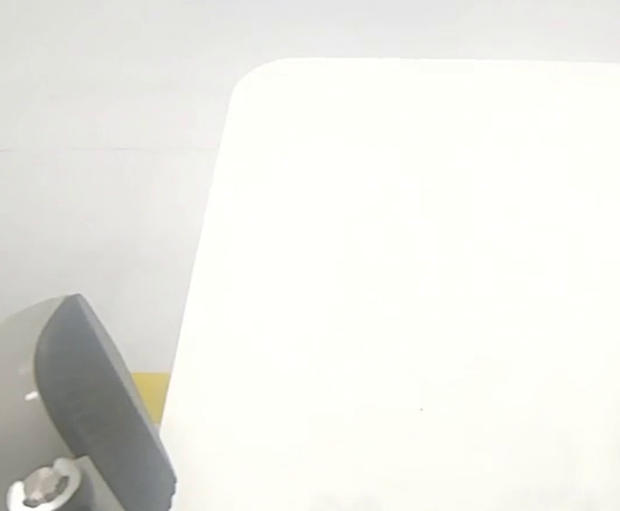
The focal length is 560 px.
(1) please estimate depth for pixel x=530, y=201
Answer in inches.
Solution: I'd estimate 14 inches.
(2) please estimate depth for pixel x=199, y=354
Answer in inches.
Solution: I'd estimate 12 inches.
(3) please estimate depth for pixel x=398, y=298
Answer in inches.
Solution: I'd estimate 12 inches.
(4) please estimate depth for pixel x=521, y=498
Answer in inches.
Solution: I'd estimate 9 inches.
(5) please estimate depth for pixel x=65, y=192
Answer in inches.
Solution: I'd estimate 55 inches.
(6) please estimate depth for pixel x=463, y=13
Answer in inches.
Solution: I'd estimate 70 inches.
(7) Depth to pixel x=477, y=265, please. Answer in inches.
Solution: Depth: 12 inches.
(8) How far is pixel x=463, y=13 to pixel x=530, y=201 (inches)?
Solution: Around 65 inches, point to point.
